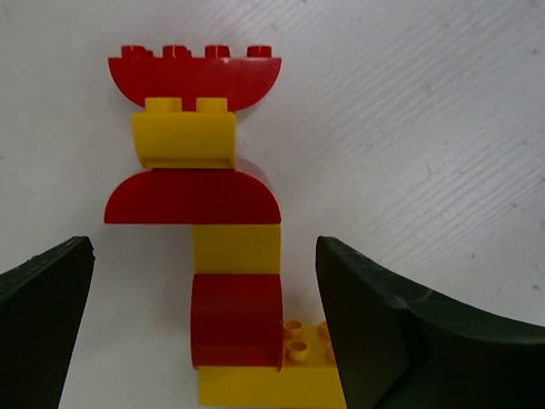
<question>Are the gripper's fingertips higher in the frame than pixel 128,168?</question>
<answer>no</answer>
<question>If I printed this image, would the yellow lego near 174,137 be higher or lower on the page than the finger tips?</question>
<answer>higher</answer>
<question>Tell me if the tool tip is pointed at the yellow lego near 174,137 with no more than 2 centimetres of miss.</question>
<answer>no</answer>
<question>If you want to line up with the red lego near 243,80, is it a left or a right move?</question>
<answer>right</answer>
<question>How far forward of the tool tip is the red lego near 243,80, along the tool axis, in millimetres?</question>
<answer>50</answer>
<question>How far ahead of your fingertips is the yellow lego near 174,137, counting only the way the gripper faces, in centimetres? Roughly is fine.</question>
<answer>2</answer>
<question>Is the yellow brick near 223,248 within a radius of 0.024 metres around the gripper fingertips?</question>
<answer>yes</answer>
